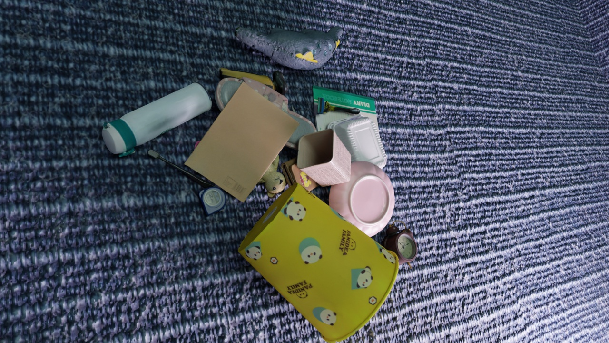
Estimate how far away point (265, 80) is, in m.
1.01
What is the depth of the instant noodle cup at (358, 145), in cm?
113.5
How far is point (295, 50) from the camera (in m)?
1.08
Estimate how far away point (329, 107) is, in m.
1.15
